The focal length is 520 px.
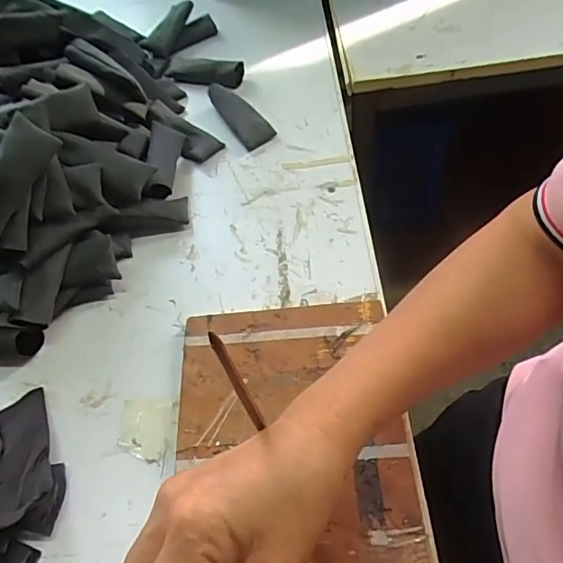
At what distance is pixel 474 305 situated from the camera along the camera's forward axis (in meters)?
0.298

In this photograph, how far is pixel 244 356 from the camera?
0.449 metres

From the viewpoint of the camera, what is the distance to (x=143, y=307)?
0.503 metres

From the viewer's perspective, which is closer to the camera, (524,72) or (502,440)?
(502,440)

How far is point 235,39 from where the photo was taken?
37.02 inches

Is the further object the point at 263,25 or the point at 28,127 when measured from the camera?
the point at 263,25

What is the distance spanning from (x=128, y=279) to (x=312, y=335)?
0.651 feet

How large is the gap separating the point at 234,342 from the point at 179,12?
0.493 meters

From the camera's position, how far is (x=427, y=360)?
0.280m

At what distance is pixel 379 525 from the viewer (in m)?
0.360

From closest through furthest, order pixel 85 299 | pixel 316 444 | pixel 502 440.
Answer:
pixel 316 444 → pixel 502 440 → pixel 85 299

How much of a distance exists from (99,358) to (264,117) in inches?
13.50

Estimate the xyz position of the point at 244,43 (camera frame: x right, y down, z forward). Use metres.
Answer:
(-0.068, -0.434, 0.949)

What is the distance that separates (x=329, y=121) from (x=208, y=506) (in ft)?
1.663

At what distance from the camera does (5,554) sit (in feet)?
1.247

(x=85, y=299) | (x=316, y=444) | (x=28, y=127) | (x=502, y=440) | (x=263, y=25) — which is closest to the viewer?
(x=316, y=444)

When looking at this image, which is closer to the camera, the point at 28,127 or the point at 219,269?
the point at 28,127

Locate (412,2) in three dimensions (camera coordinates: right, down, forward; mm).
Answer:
(178, -379, 706)

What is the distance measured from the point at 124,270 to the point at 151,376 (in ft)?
0.407

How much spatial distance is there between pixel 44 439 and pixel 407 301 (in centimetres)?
31.5

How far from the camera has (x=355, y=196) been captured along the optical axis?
556 millimetres

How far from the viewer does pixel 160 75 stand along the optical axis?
0.701 metres

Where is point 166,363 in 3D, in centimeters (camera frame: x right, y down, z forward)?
(-10.3, 7.3, 46.5)
